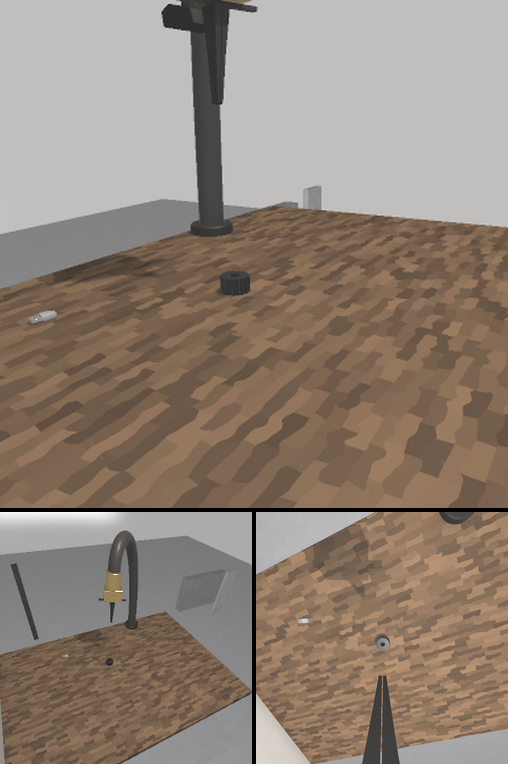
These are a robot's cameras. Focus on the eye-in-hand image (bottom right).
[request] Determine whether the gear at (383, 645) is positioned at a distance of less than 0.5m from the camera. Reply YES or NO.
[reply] YES
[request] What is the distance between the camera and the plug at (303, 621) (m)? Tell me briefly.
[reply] The scene depth at the plug at (303, 621) is 0.363m.
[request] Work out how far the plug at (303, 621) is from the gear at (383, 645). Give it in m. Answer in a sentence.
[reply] The direct distance between the plug at (303, 621) and the gear at (383, 645) works out to 0.251m.
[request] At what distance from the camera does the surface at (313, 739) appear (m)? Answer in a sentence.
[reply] From the viewpoint of this photo, the surface at (313, 739) is 0.529m away.
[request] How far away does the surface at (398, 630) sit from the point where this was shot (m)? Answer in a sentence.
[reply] The range from the camera to the surface at (398, 630) is 0.366m.
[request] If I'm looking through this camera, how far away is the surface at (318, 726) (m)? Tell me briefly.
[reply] The depth of the surface at (318, 726) is 0.503m.
